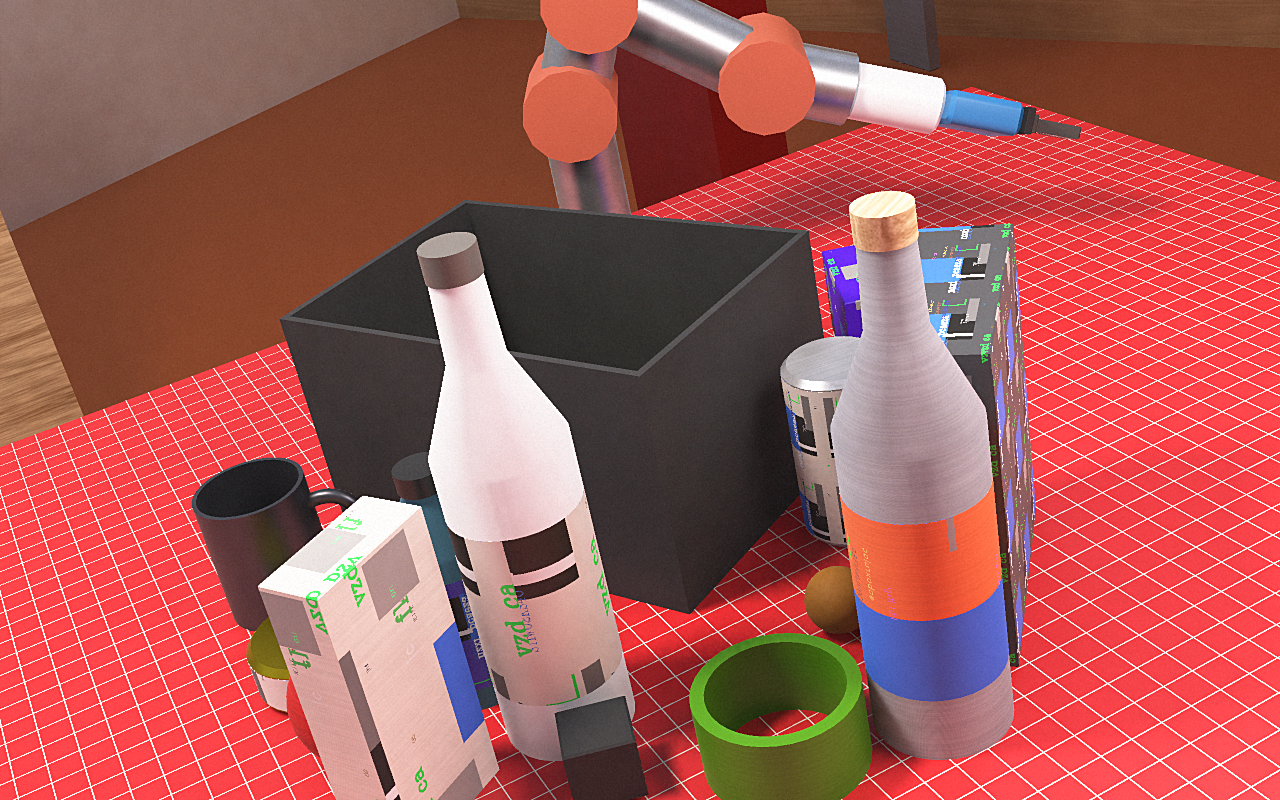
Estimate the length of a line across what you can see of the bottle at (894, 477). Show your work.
Actual size ≈ 7.4 cm
Edge pixels: (838, 484), (991, 467)
Size in pixels = √((991 − 838)² + (484 − 467)²) = 154 px
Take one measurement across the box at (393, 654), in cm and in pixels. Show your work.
Actual size ≈ 9.1 cm
Edge pixels: (294, 684), (458, 635)
Size in pixels = √((458 − 294)² + (684 − 635)²) = 171 px
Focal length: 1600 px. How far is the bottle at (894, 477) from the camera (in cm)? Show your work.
Distance = focal length × actual size ÷ size in pixels = 1600 × 7.4 ÷ 154 = 76.9 cm
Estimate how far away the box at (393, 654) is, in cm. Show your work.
Distance = focal length × actual size ÷ size in pixels = 1600 × 9.1 ÷ 171 = 85.1 cm
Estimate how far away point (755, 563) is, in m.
1.02
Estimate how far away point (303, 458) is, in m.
1.26
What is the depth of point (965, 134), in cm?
160.5
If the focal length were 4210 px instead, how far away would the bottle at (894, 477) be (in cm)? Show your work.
Distance = focal length × actual size ÷ size in pixels = 4210 × 7.4 ÷ 154 = 202.3 cm
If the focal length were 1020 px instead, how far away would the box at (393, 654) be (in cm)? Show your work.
Distance = focal length × actual size ÷ size in pixels = 1020 × 9.1 ÷ 171 = 54.3 cm
